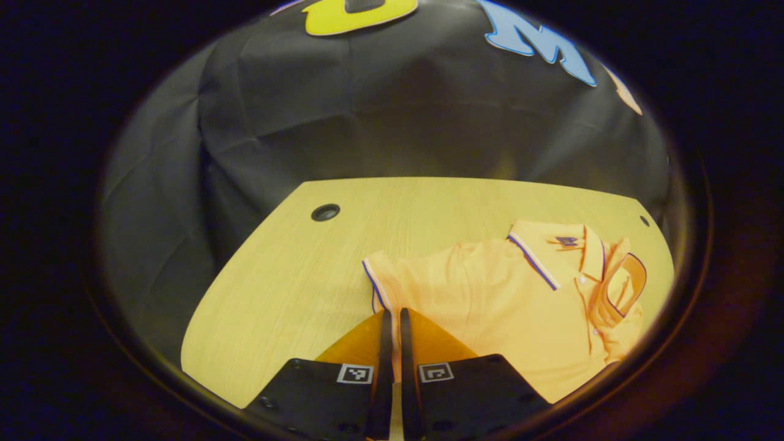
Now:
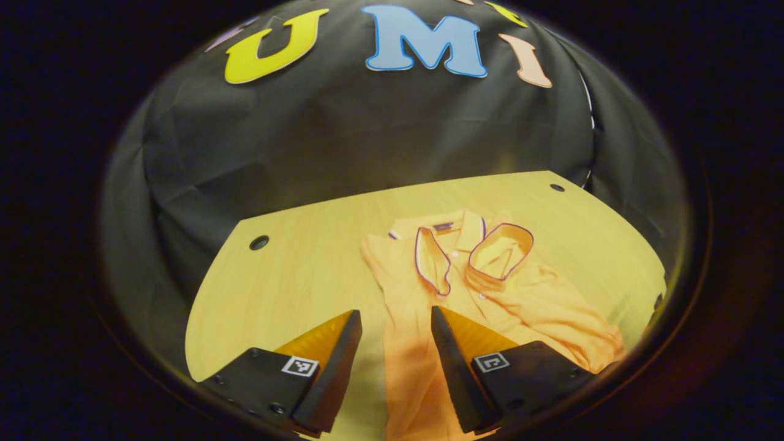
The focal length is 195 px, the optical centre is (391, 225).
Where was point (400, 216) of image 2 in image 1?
[518, 216]
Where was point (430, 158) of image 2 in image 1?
[545, 155]
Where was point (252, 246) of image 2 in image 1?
[315, 215]
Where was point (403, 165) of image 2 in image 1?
[518, 155]
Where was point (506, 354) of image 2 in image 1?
on the gripper
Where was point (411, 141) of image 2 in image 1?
[530, 130]
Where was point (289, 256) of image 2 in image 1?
[367, 239]
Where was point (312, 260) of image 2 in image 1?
[403, 251]
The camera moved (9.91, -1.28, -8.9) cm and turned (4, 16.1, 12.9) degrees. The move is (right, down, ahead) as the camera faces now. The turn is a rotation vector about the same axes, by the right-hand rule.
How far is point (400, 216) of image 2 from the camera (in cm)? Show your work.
Match in image 1: (518, 216)
Lens distortion: too large to triangulate
Estimated depth ≈ 41.1 cm
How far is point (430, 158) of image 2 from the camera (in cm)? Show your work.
Match in image 1: (545, 155)
Lens distortion: too large to triangulate
Estimated depth ≈ 50.8 cm
